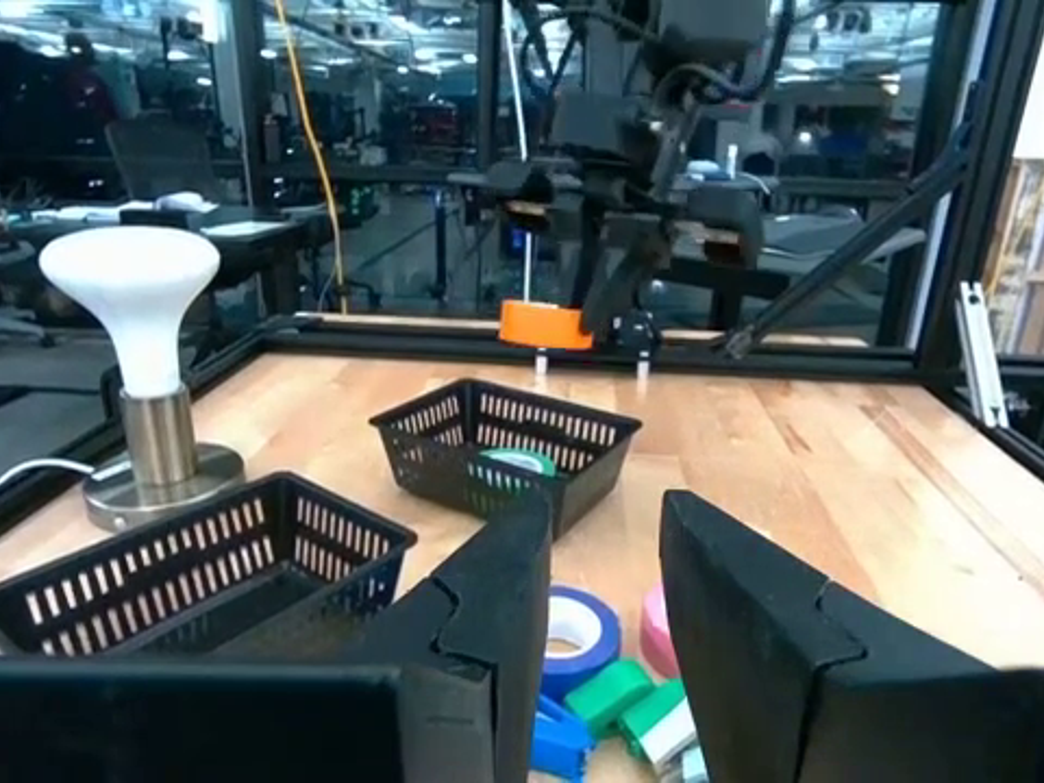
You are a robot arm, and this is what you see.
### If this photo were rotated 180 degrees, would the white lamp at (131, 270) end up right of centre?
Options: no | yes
yes

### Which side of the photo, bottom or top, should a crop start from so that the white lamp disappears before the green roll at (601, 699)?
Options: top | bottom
top

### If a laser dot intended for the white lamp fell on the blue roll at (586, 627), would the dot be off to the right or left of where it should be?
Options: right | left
right

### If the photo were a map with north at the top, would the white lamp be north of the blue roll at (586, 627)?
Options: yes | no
yes

